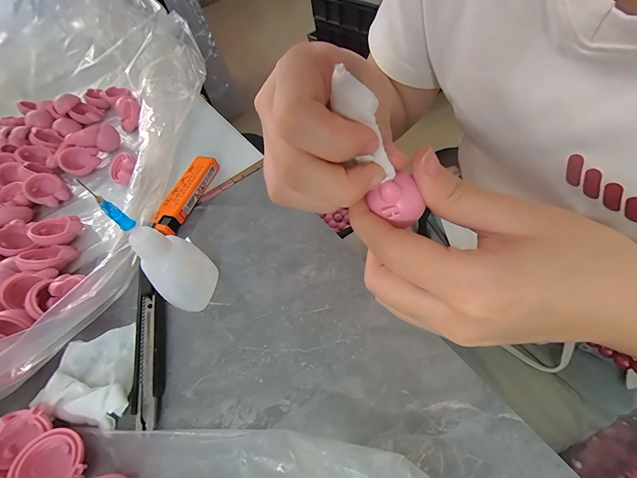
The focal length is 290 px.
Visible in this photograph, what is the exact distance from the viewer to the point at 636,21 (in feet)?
0.430

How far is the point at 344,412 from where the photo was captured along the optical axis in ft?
0.491

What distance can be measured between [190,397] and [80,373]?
7.4 cm

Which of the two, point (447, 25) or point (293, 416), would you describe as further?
point (447, 25)

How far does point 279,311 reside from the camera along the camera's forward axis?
0.614ft

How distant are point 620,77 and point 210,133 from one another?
311 mm

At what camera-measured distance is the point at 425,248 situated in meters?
0.120

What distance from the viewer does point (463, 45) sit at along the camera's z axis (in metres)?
0.224

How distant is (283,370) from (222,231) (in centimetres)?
11.7

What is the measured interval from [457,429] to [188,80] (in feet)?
1.303

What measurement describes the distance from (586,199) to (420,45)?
0.613 ft

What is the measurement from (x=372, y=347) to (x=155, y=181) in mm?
221

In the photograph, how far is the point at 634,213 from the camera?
17.6 cm

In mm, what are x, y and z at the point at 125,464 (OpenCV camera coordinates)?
(-98, 115, 150)

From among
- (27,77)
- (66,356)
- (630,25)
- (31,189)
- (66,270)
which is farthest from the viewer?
(27,77)

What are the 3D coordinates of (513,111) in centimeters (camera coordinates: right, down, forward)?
(13.7, -9.0, 20.7)

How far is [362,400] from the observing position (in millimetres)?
151

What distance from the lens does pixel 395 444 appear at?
0.139 metres

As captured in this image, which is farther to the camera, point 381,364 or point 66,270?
point 66,270

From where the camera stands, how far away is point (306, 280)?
196 mm

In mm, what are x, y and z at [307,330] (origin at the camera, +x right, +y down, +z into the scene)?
(-6, 55, 177)

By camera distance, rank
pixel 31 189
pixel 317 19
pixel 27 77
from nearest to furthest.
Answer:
1. pixel 31 189
2. pixel 27 77
3. pixel 317 19
